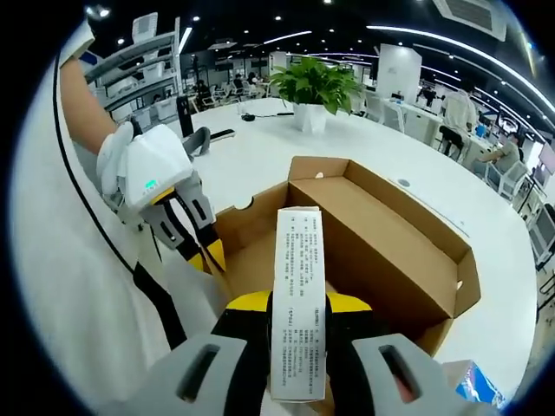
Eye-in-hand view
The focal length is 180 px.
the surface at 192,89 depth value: 353.8 cm.
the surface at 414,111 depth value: 216.9 cm.
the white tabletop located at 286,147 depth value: 59.1 cm.
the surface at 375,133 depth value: 78.4 cm.
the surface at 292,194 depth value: 27.6 cm.
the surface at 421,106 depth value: 367.5 cm.
